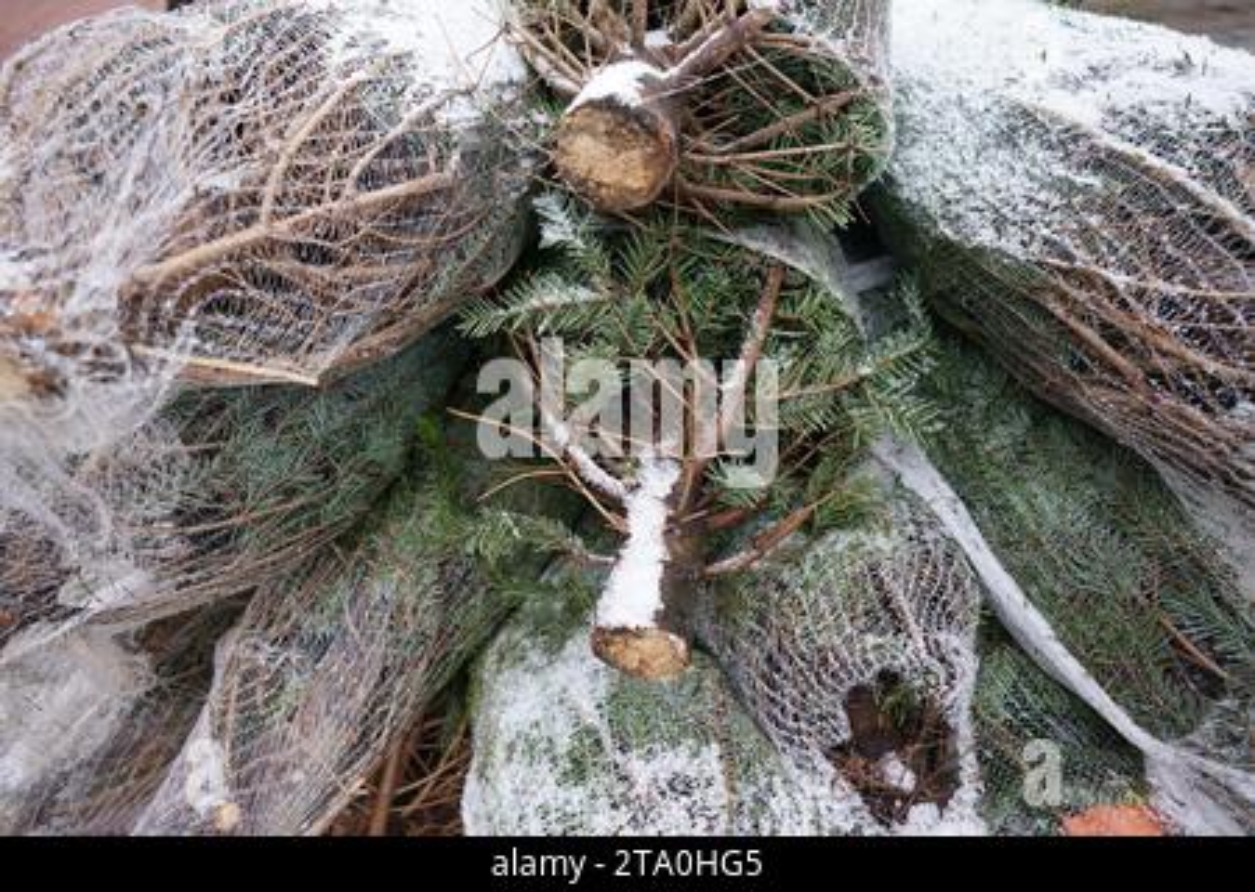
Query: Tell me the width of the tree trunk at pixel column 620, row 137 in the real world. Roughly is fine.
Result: 0.1m.
